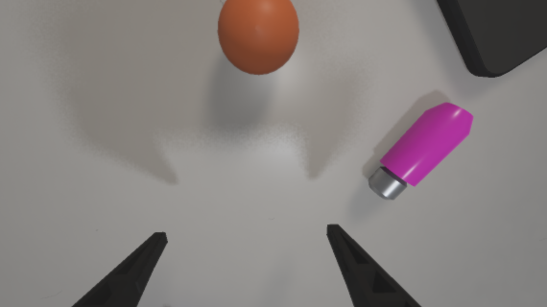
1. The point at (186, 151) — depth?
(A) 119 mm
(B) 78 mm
(A) 119 mm
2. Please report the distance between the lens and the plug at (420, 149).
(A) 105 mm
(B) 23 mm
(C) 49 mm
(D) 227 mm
(A) 105 mm
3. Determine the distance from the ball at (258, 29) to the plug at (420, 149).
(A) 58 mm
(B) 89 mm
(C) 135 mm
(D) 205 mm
(B) 89 mm
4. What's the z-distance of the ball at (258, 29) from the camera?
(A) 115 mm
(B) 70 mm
(B) 70 mm
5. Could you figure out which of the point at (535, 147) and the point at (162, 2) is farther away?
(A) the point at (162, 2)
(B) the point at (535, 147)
(B) the point at (535, 147)
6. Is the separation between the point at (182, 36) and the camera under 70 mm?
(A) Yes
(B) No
(B) No
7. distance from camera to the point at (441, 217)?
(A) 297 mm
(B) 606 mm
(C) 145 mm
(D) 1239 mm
(C) 145 mm
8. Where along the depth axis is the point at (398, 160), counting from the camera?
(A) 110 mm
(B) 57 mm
(A) 110 mm
